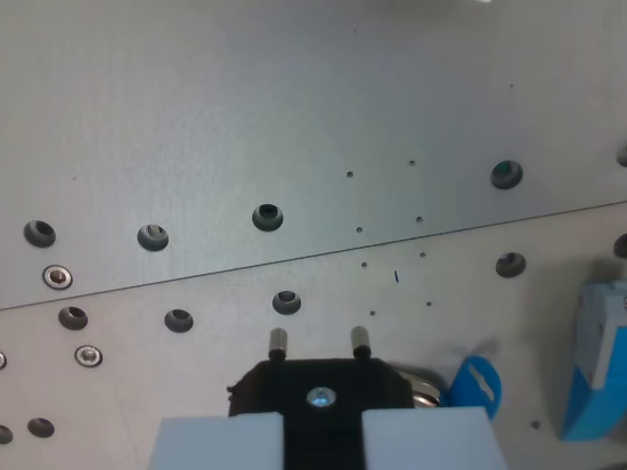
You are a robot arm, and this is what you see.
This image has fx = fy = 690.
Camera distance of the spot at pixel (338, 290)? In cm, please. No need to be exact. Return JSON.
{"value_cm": 43}
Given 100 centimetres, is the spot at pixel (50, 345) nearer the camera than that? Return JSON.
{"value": true}
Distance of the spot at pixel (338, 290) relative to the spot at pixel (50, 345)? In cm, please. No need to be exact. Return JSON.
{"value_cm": 19}
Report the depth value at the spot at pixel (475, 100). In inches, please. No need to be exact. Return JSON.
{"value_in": 15}
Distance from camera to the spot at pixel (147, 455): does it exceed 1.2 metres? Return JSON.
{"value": false}
